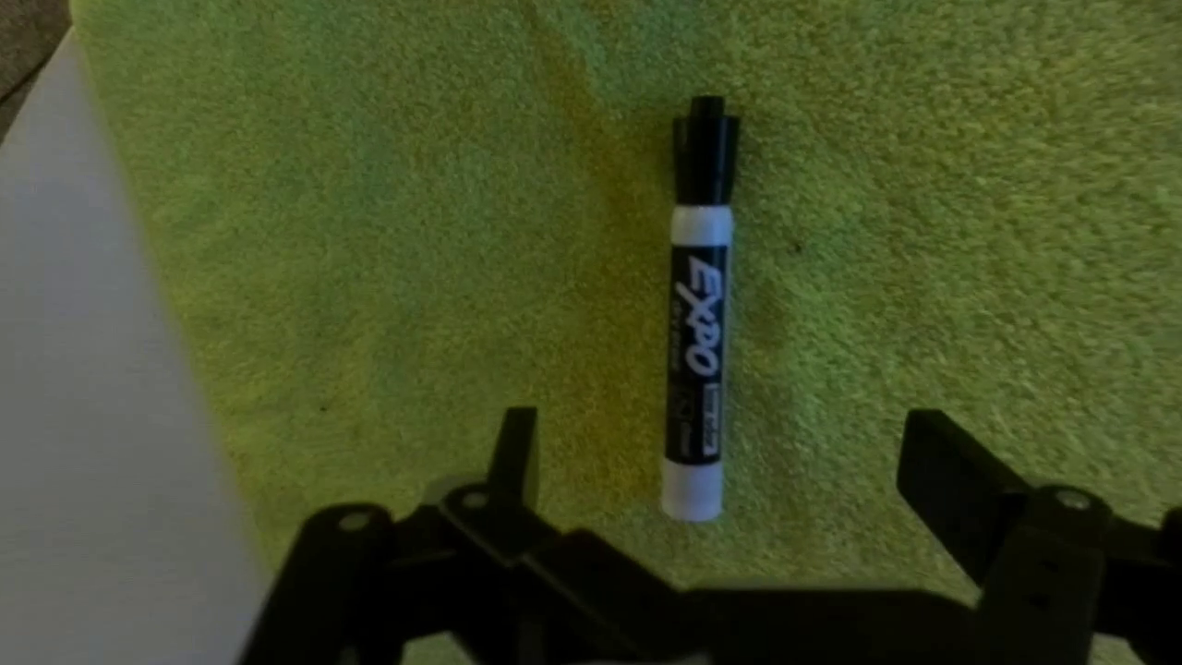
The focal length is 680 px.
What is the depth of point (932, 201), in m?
0.18
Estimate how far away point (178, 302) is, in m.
0.26
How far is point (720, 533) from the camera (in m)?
0.23
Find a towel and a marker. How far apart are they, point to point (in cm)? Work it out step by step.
Towel: at (395, 158), depth ≈ 22.2 cm
Marker: at (707, 130), depth ≈ 18.1 cm
Gap in the image plane ≈ 9.5 cm
Depth gap = 22.2 − 18.1 = 4.1 cm
Straight-line distance = √(gap in the image plane² + depth gap²) = √(9.5² + 4.1²) = 10.3 cm
